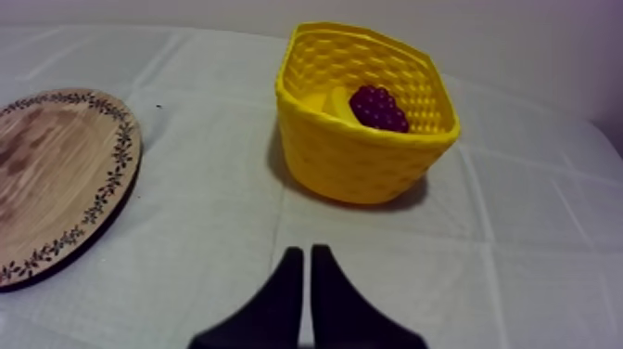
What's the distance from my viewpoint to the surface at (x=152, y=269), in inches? 10.8 in
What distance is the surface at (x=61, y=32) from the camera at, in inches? 21.1 in
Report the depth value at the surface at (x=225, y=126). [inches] 16.5 in
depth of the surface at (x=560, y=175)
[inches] 19.2 in
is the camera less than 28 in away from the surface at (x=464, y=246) yep
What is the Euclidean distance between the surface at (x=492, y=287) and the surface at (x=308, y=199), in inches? 8.3 in
